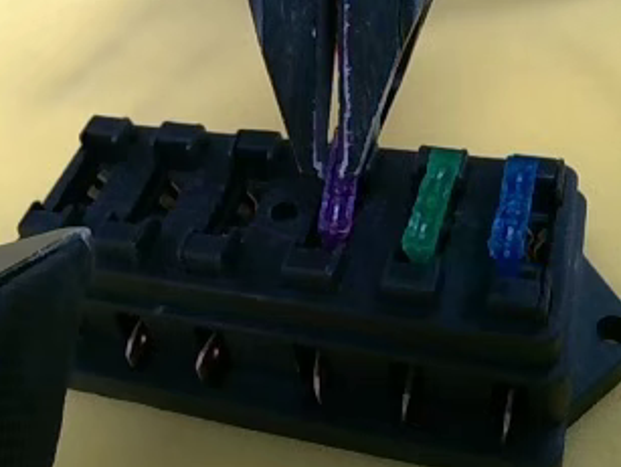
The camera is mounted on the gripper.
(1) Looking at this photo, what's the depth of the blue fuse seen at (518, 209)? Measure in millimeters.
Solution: 117 millimeters.
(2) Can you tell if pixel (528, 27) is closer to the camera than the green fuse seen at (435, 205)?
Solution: Nope.
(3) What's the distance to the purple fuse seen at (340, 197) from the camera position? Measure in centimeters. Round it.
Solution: 12 centimeters.
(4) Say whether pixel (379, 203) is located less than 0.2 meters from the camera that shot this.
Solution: Yep.
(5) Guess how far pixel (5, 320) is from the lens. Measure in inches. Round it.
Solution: 3 inches.
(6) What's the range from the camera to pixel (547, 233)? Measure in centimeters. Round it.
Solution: 12 centimeters.
